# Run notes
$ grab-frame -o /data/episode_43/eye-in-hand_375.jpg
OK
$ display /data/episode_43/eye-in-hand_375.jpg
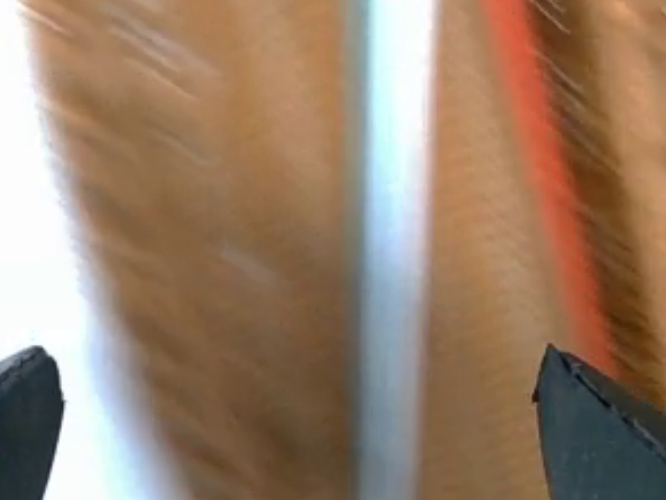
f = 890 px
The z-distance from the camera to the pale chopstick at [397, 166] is 25.8 cm.
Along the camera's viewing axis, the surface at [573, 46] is 23.3 cm out.
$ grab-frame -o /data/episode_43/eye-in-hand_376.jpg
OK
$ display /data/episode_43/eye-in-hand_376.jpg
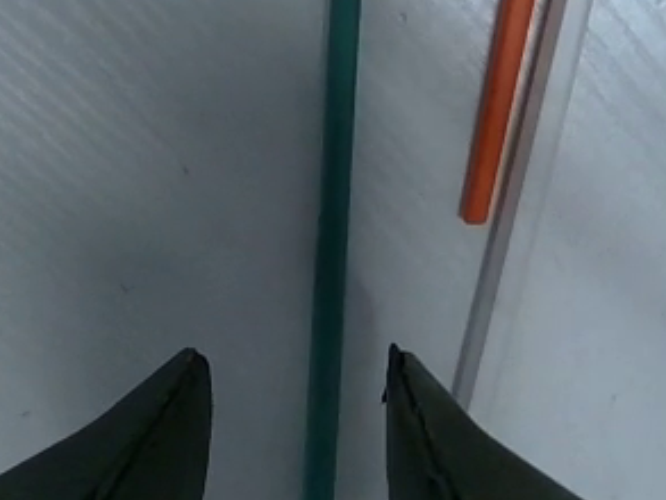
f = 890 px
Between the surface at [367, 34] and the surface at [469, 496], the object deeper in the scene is the surface at [367, 34].
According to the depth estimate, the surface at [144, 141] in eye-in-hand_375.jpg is 22.2 cm from the camera.
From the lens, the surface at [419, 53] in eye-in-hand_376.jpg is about 14.5 cm away.
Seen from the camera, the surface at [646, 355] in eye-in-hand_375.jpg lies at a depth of 24.5 cm.
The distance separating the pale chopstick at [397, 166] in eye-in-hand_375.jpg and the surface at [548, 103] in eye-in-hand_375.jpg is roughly 4.7 cm.
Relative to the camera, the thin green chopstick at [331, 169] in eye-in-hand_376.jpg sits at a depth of 15.2 cm.
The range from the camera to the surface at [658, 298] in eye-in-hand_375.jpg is 22.4 cm.
